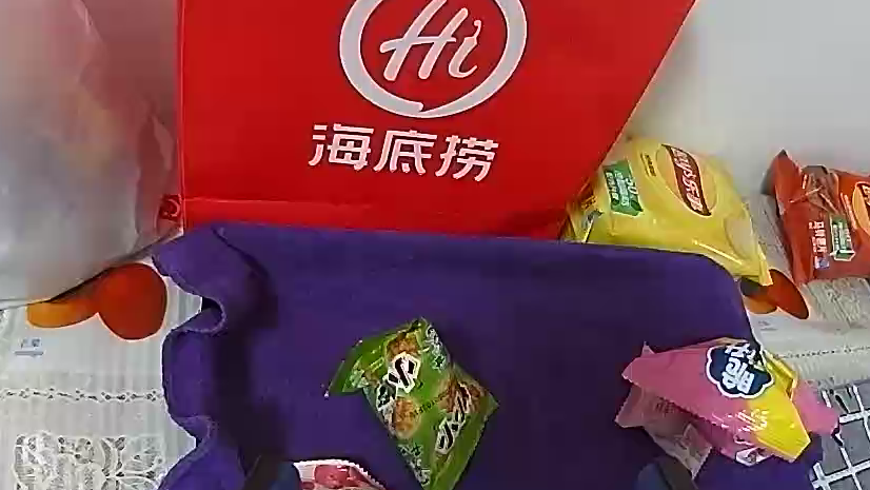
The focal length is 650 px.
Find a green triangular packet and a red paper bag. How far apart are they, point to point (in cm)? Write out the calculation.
Green triangular packet: pixel (418, 398), depth ≈ 28.9 cm
Red paper bag: pixel (429, 14), depth ≈ 25.9 cm
Offset across the image ≈ 16.7 cm
Depth offset = 28.9 - 25.9 = 3.0 cm
Distance = √(offset across the image² + depth offset²) = √(16.7² + 3.0²) = 17.0 cm
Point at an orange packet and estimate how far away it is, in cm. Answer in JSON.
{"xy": [845, 224], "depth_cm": 52.8}
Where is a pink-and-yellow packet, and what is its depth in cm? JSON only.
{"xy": [734, 404], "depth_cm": 31.2}
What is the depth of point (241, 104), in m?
0.275
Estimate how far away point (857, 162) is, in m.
0.592
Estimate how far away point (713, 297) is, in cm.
42.4
